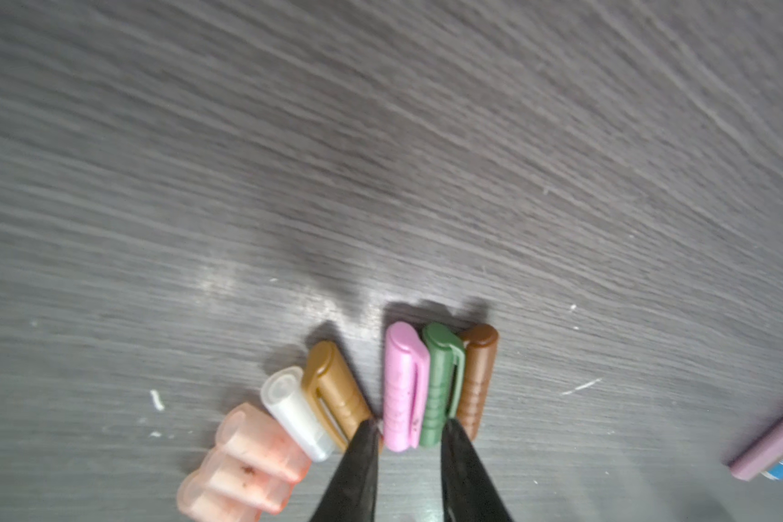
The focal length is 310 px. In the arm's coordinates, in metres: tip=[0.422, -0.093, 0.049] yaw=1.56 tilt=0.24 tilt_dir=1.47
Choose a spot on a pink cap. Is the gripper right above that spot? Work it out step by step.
Pink cap: pixel (402, 387)
Spot straight below the gripper: (390, 382)
Offset right in the image ≈ 0.004 m
Offset up in the image ≈ -0.002 m
Image right, in the arm's axes = (cos(yaw), sin(yaw)) = (cos(1.56), sin(1.56)) = (0.011, 1.000)
Image up, in the arm's axes = (-sin(yaw), cos(yaw)) = (-1.000, 0.011)
Move = offset right · image right + offset up · image up = 0.004 · (0.011, 1.000) + (-0.002) · (-1.000, 0.011) = (0.002, 0.004) m
Goal = tip + move = (0.422, -0.093) + (0.002, 0.004) = (0.424, -0.089) m
Distance to move = √(0.002² + 0.004²) = 0.004 m
Lined up (within 0.02 m)? 0.004 < 0.02, so yes
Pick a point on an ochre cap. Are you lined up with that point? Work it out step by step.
Ochre cap: pixel (333, 387)
Spot straight below the gripper: (390, 382)
Offset right in the image ≈ -0.021 m
Offset up in the image ≈ 0.003 m
Image right, in the arm's axes = (cos(yaw), sin(yaw)) = (cos(1.56), sin(1.56)) = (0.011, 1.000)
Image up, in the arm's axes = (-sin(yaw), cos(yaw)) = (-1.000, 0.011)
Move = offset right · image right + offset up · image up = -0.021 · (0.011, 1.000) + 0.003 · (-1.000, 0.011) = (-0.003, -0.021) m
Goal = tip + move = (0.422, -0.093) + (-0.003, -0.021) = (0.419, -0.114) m
Distance to move = √((-0.003)² + (-0.021)²) = 0.021 m
Lined up (within 0.02 m)? 0.021 ≥ 0.02, so no
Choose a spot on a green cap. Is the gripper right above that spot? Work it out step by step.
Green cap: pixel (439, 381)
Spot straight below the gripper: (390, 382)
Offset right in the image ≈ 0.018 m
Offset up in the image ≈ -0.004 m
Image right, in the arm's axes = (cos(yaw), sin(yaw)) = (cos(1.56), sin(1.56)) = (0.011, 1.000)
Image up, in the arm's axes = (-sin(yaw), cos(yaw)) = (-1.000, 0.011)
Move = offset right · image right + offset up · image up = 0.018 · (0.011, 1.000) + (-0.004) · (-1.000, 0.011) = (0.004, 0.018) m
Goal = tip + move = (0.422, -0.093) + (0.004, 0.018) = (0.426, -0.075) m
Distance to move = √(0.004² + 0.018²) = 0.018 m
Lined up (within 0.02 m)? 0.018 < 0.02, so yes
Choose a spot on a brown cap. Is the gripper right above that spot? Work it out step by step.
Brown cap: pixel (478, 377)
Spot straight below the gripper: (390, 382)
Offset right in the image ≈ 0.034 m
Offset up in the image ≈ -0.006 m
Image right, in the arm's axes = (cos(yaw), sin(yaw)) = (cos(1.56), sin(1.56)) = (0.011, 1.000)
Image up, in the arm's axes = (-sin(yaw), cos(yaw)) = (-1.000, 0.011)
Move = offset right · image right + offset up · image up = 0.034 · (0.011, 1.000) + (-0.006) · (-1.000, 0.011) = (0.006, 0.034) m
Goal = tip + move = (0.422, -0.093) + (0.006, 0.034) = (0.428, -0.059) m
Distance to move = √(0.006² + 0.034²) = 0.035 m
Lined up (within 0.02 m)? 0.035 ≥ 0.02, so no
